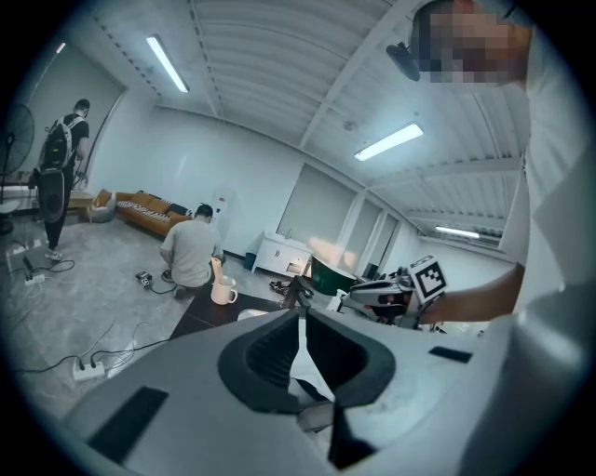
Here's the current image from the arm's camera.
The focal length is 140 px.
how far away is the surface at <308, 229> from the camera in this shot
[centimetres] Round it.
331 cm
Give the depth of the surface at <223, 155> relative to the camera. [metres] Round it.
2.53 m
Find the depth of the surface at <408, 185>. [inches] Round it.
99 in
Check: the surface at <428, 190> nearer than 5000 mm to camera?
yes
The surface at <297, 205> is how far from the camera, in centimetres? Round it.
314 cm
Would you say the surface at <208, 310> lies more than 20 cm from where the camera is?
yes
